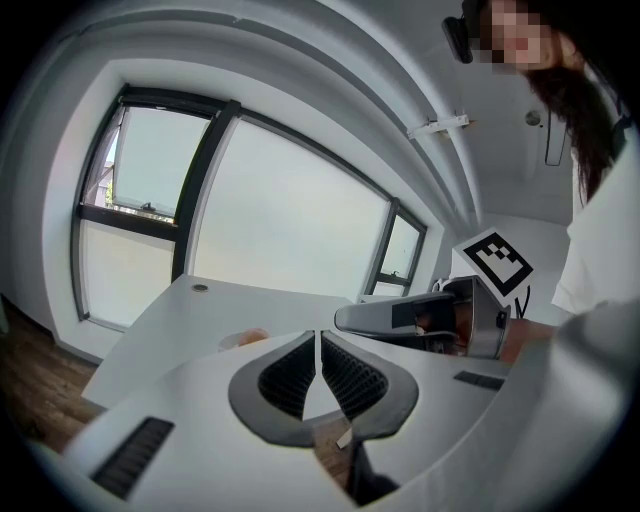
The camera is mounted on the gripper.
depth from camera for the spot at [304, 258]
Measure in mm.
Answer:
It's about 1184 millimetres away.
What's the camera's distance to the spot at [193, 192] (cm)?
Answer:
Estimated at 68.6 centimetres.
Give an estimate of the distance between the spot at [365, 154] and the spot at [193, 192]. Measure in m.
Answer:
About 1.095 metres, straight-line.
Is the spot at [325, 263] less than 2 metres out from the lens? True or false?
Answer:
true
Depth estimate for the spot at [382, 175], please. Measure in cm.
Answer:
104.4 centimetres.
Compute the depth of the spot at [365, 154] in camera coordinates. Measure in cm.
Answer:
Its depth is about 87.0 centimetres.
